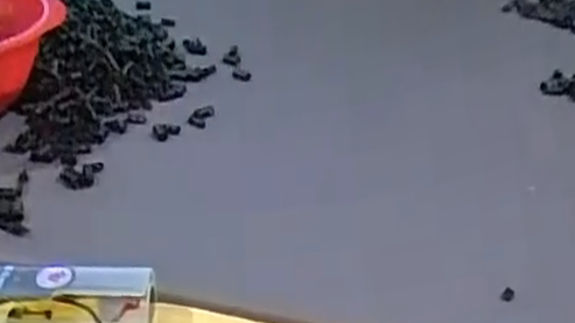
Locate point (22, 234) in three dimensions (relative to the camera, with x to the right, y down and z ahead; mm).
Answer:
(-185, 51, 570)

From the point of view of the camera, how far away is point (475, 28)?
106.6 centimetres

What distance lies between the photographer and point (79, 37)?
801mm

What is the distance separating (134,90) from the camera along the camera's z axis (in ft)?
2.582

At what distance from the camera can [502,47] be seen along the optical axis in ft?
3.554

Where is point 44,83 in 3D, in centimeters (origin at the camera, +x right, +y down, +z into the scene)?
(-21.4, -6.9, 73.2)

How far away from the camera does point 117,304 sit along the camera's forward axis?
0.494 m

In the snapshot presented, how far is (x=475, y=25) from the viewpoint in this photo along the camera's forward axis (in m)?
1.068

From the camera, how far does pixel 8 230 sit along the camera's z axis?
57.6cm

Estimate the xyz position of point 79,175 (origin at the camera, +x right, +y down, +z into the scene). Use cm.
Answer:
(-16.4, 1.1, 65.0)

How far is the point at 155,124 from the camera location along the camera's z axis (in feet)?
2.419

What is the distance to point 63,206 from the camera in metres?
0.622
